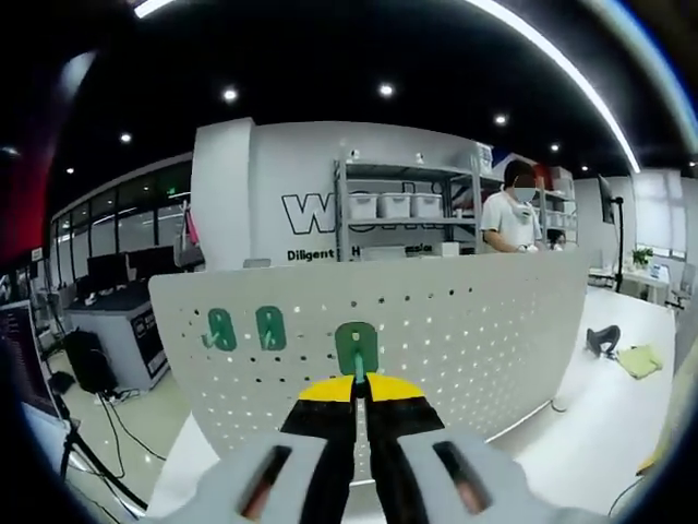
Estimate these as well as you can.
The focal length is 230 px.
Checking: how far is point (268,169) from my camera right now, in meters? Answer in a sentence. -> Point (268,169) appears at a camera distance of 2.37 metres.
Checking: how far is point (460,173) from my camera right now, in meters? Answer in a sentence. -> Point (460,173) appears at a camera distance of 2.29 metres.
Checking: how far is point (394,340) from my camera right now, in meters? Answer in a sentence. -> Point (394,340) appears at a camera distance of 0.22 metres.
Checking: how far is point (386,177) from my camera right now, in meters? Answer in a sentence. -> Point (386,177) appears at a camera distance of 2.52 metres.
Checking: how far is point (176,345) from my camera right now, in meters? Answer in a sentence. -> Point (176,345) appears at a camera distance of 0.18 metres.
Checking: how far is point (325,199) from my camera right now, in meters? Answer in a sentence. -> Point (325,199) appears at a camera distance of 2.54 metres.
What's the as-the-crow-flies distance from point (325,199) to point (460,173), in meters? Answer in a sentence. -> The distance from point (325,199) to point (460,173) is 1.59 metres.
